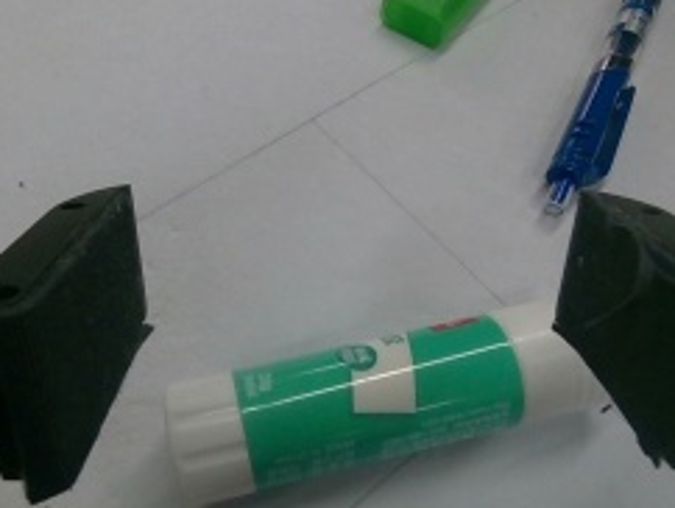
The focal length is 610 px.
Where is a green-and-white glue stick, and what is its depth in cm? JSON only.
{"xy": [277, 422], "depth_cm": 11.7}
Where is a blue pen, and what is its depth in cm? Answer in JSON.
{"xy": [584, 152], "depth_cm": 17.1}
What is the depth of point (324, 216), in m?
0.169
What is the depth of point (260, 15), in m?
0.207
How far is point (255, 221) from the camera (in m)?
0.167
